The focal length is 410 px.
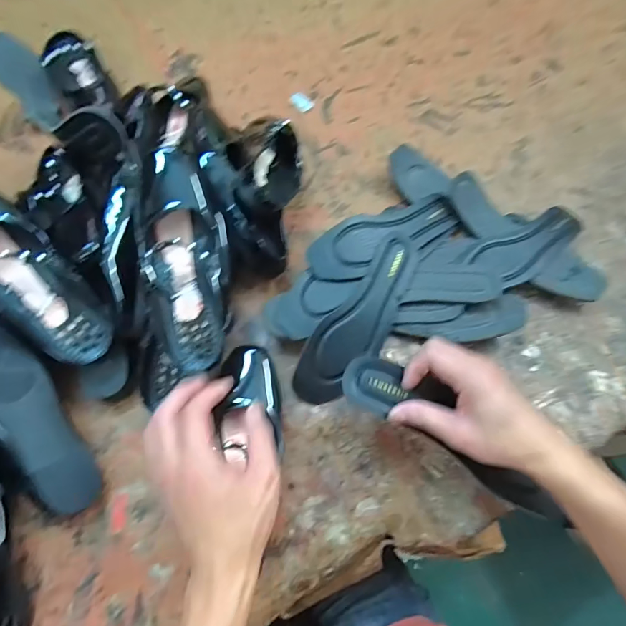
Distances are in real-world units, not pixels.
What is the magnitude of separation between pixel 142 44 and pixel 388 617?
967 millimetres

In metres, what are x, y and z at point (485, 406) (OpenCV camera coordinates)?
(0.140, 0.076, 0.331)

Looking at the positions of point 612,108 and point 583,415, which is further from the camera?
point 612,108

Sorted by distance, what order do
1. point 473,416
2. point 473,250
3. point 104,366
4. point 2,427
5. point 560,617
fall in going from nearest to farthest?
point 473,416
point 2,427
point 104,366
point 473,250
point 560,617

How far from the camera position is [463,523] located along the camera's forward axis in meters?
0.42

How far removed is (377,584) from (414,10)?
0.98 meters

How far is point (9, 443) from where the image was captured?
0.40 m

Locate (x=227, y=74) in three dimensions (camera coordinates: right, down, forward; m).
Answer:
(-0.148, -0.411, 0.704)

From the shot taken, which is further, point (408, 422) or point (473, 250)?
point (473, 250)

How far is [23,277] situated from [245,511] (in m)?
0.36

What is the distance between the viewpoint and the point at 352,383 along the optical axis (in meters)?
0.39

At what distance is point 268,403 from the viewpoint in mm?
465

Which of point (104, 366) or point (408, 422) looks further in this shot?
point (104, 366)

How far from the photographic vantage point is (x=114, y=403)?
0.48m

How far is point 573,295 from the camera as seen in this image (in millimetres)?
512

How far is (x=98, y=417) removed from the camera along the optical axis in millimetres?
471

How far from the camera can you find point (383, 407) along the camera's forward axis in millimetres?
384

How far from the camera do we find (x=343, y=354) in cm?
47.4

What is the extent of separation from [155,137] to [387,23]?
1.664 feet

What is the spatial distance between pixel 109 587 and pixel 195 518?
0.676ft

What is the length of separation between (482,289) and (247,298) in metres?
0.29

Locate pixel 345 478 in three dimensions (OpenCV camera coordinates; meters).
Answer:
(0.036, 0.184, 0.455)

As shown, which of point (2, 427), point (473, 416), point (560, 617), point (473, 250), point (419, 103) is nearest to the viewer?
point (473, 416)
